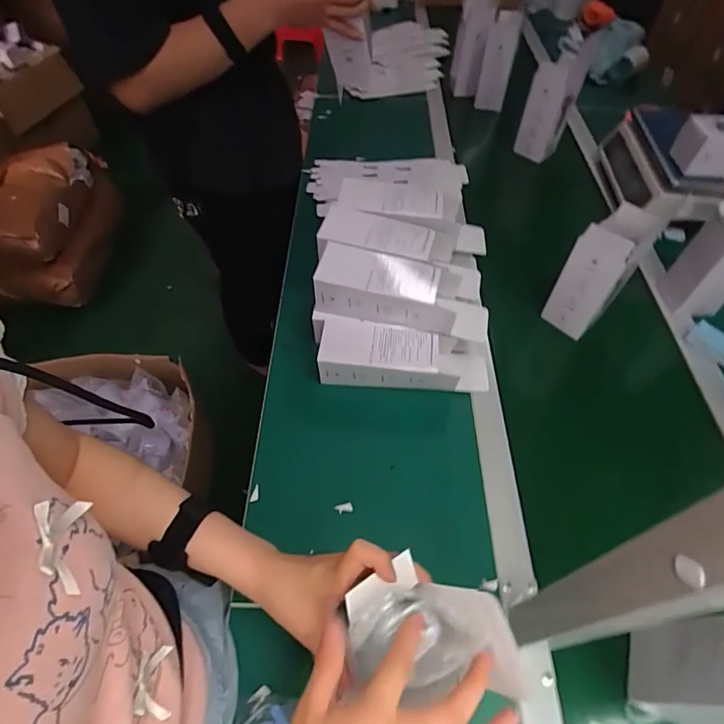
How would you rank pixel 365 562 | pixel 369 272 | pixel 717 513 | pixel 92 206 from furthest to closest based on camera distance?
pixel 92 206 > pixel 369 272 > pixel 365 562 > pixel 717 513

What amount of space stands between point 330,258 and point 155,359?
67.0 centimetres

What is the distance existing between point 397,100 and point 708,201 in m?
0.76

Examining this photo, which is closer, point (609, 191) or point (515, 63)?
point (609, 191)

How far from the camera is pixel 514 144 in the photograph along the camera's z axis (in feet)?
3.38

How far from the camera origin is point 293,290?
31.30 inches

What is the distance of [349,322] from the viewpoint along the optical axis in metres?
0.65

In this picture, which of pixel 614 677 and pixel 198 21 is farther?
pixel 198 21

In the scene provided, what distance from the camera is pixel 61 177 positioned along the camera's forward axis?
169.0cm

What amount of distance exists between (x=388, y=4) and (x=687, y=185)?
3.879 feet

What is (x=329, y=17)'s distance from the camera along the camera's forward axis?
656 millimetres

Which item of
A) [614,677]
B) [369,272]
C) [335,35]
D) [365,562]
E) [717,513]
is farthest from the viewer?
[335,35]

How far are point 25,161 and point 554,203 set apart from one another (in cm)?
180.4

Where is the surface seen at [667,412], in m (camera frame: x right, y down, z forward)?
(0.616, 0.103, 0.927)

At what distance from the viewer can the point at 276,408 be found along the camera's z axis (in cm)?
72.2

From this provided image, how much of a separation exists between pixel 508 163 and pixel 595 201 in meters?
0.21

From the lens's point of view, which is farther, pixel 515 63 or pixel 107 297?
pixel 107 297

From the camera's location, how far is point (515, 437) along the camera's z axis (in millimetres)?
1150

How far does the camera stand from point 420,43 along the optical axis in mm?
1384

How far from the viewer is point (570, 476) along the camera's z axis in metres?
1.10

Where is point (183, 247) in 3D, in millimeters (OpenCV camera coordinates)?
(-692, -446, 1783)

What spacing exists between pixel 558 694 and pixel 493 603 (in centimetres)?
27.3

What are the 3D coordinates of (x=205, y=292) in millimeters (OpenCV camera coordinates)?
(-612, -272, 1796)
